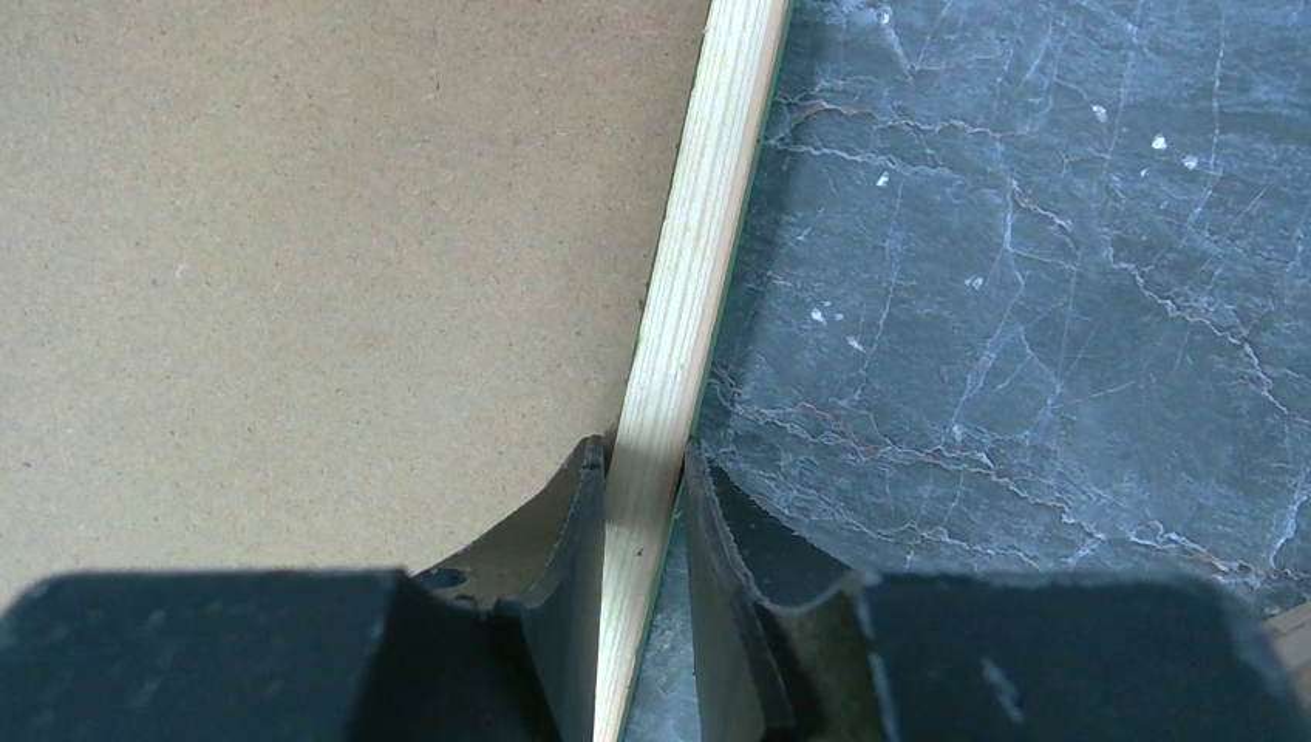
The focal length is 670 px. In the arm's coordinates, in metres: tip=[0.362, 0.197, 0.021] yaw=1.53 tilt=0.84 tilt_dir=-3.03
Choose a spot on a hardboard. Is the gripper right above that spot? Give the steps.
Hardboard: at (334, 192)
Where the gripper would land: (646, 450)
Error right in the picture: about -0.077 m
Error up in the picture: about 0.060 m
Picture right, in the arm's axes = (cos(yaw), sin(yaw)) = (cos(1.53), sin(1.53)) = (0.041, 0.999)
Picture up, in the arm's axes = (-sin(yaw), cos(yaw)) = (-0.999, 0.041)
Move = error right * picture right + error up * picture up = -0.077 * (0.041, 0.999) + 0.060 * (-0.999, 0.041) = (-0.063, -0.074) m
New position = tip + move = (0.362, 0.197) + (-0.063, -0.074) = (0.299, 0.123) m
Length of the move = sqrt((-0.063)^2 + (-0.074)^2) = 0.097 m
Lined up (within 0.02 m)? 0.097 >= 0.02, so no
